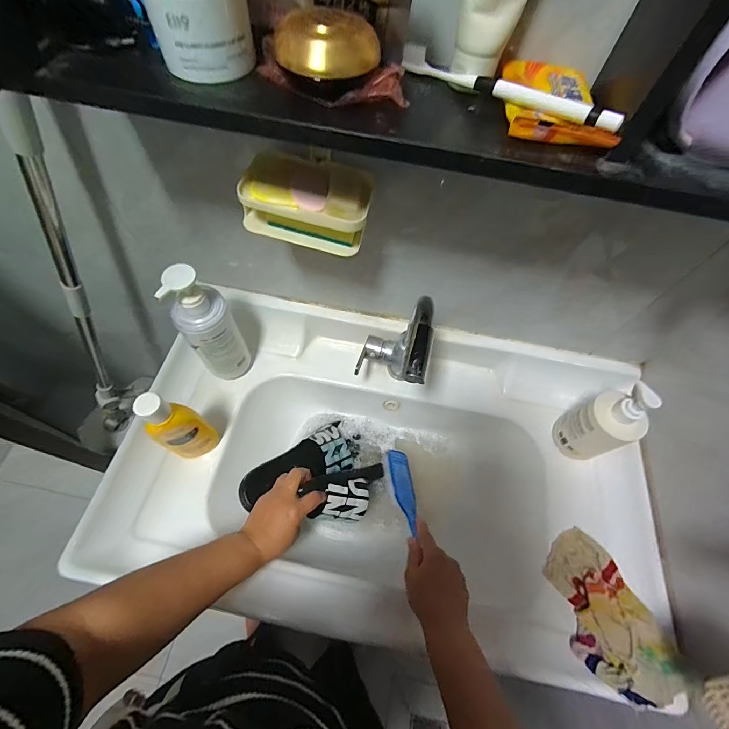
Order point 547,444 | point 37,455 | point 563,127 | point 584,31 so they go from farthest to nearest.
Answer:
point 37,455 → point 547,444 → point 584,31 → point 563,127

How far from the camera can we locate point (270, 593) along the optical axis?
472 mm

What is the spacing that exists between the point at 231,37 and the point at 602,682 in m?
0.77

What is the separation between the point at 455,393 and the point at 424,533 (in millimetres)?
269

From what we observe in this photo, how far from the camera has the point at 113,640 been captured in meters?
0.29

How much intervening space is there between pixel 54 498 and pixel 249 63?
169.8 cm

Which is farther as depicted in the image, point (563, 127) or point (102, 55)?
point (102, 55)

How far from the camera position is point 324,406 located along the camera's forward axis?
73.2cm

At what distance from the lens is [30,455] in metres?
1.39

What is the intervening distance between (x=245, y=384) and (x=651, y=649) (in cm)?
68.8

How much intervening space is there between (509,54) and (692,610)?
2.211 ft

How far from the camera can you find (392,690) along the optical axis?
1.07 m

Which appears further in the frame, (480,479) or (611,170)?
(480,479)

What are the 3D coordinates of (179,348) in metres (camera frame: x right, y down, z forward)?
(-0.333, -0.030, 0.637)

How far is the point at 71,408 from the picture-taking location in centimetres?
158.1

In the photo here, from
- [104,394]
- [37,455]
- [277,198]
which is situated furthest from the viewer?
[37,455]

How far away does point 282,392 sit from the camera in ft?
2.26

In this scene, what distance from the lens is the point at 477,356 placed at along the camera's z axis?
663mm

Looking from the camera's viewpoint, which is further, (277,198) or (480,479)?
(480,479)

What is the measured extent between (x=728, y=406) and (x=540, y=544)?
0.32 metres

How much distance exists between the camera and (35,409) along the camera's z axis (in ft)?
4.78

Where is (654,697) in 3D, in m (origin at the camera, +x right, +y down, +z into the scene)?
(0.337, 0.387, 0.411)

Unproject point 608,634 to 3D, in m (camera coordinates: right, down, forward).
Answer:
(0.316, 0.350, 0.459)
